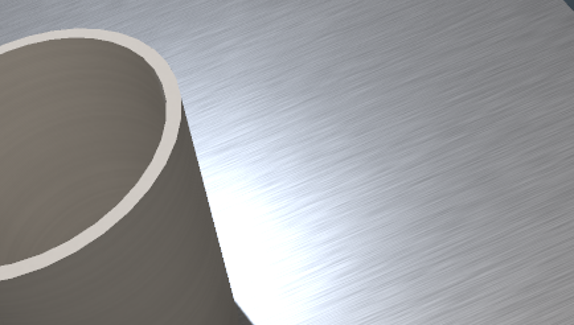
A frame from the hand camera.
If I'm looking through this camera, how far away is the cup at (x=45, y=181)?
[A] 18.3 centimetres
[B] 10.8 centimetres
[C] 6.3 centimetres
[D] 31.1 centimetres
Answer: [A] 18.3 centimetres
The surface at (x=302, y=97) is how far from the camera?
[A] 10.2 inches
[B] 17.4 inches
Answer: [A] 10.2 inches
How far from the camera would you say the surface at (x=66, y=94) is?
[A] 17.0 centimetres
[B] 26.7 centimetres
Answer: [A] 17.0 centimetres
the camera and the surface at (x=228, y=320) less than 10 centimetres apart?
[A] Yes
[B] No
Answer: [B] No
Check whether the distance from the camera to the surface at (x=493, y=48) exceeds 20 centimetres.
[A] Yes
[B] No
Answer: [A] Yes
